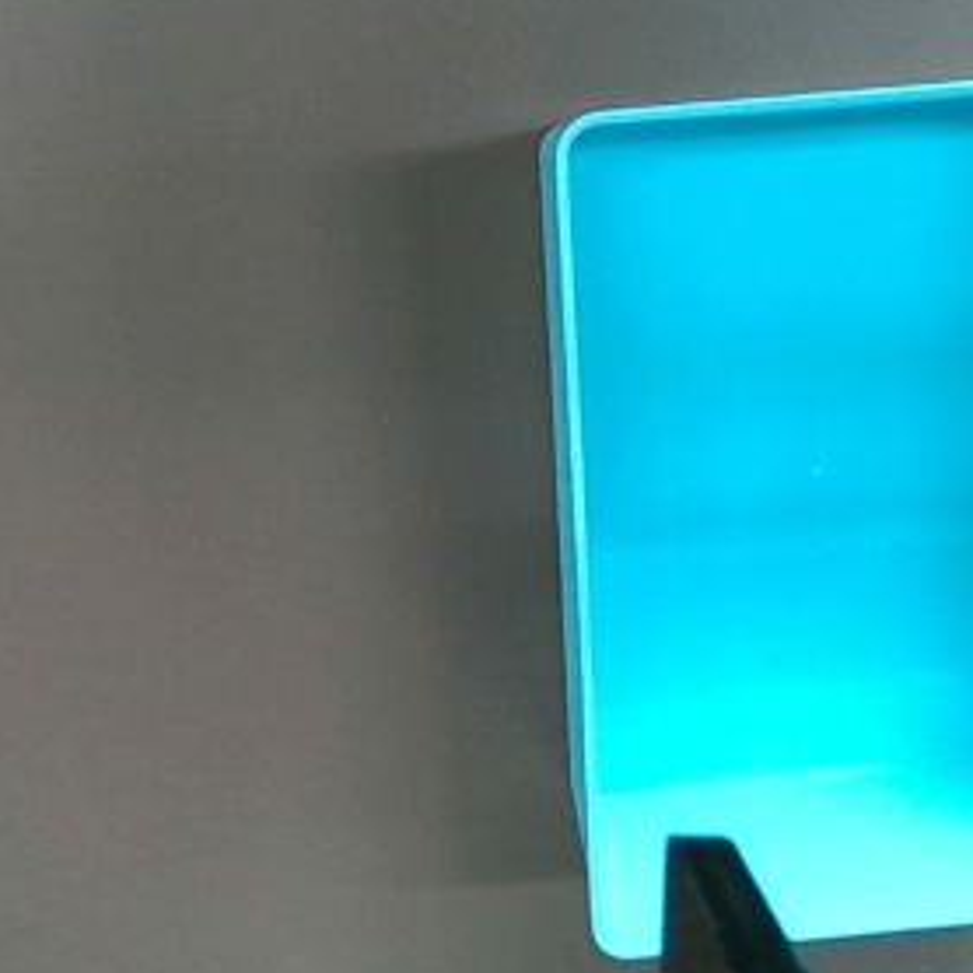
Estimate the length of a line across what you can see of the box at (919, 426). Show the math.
Physical span ≈ 30.2 cm
Endpoints: (903, 89), (944, 924)
Apparent span = √((944 − 903)² + (924 − 89)²) = 836 px
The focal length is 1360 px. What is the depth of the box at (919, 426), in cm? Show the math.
Depth = focal length × physical span / apparent span = 1360 × 30.2 / 836 = 49.1 cm
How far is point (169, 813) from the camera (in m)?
0.535
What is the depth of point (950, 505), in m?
0.535
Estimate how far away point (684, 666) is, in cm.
53.9
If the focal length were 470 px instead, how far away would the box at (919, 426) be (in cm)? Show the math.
Depth = focal length × physical span / apparent span = 470 × 30.2 / 836 = 17.0 cm
